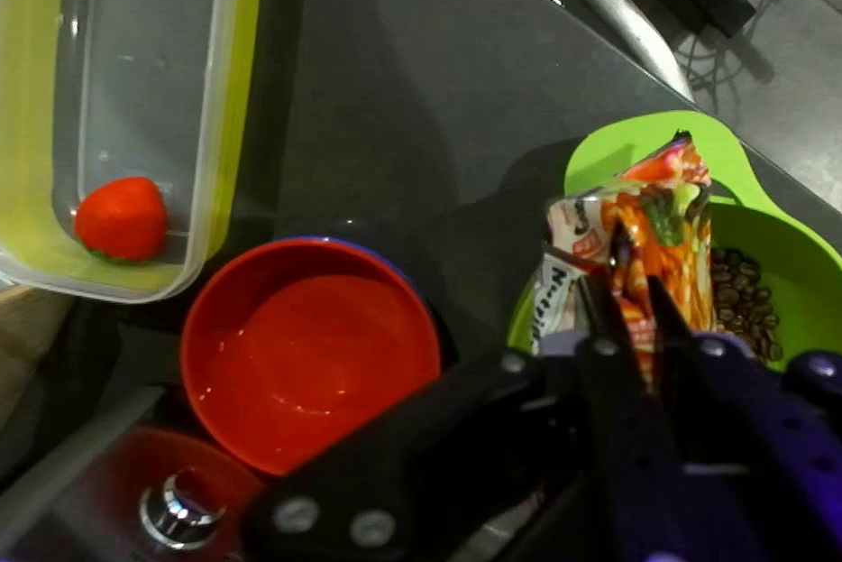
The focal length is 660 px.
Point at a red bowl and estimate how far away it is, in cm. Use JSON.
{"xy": [310, 346], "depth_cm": 40.5}
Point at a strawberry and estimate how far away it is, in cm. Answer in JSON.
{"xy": [122, 214], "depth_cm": 35.3}
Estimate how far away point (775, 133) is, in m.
1.256
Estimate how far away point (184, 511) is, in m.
0.311
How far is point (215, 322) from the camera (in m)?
0.372
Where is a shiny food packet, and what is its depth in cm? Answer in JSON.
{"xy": [631, 227], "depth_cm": 16.6}
